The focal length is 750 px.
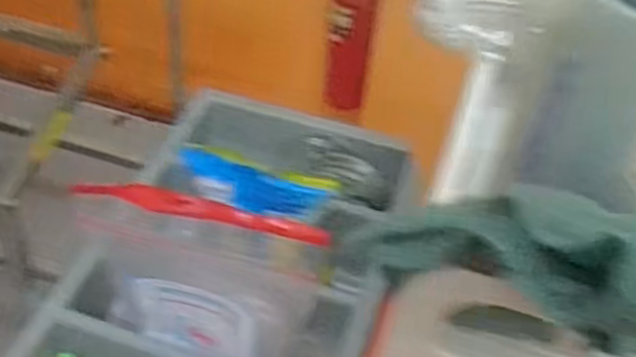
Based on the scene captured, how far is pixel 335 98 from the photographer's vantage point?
1905 millimetres

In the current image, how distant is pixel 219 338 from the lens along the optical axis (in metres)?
0.624

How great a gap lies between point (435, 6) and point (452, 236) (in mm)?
252

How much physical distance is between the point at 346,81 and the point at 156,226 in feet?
4.113

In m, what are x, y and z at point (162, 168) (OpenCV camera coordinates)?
(-0.170, -0.011, 0.803)

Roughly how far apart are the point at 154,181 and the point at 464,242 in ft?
1.887

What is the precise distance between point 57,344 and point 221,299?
0.527 feet

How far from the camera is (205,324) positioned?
625 millimetres

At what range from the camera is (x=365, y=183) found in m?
0.791

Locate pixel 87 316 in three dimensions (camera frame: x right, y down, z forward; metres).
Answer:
(-0.211, 0.127, 0.661)

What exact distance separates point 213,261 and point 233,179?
0.088m

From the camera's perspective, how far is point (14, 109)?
3.397 ft

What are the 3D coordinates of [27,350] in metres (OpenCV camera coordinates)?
(-0.251, 0.149, 0.618)

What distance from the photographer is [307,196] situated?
0.639 metres

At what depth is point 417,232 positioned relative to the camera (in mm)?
288

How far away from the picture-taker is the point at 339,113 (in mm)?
1916

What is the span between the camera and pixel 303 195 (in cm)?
64.0
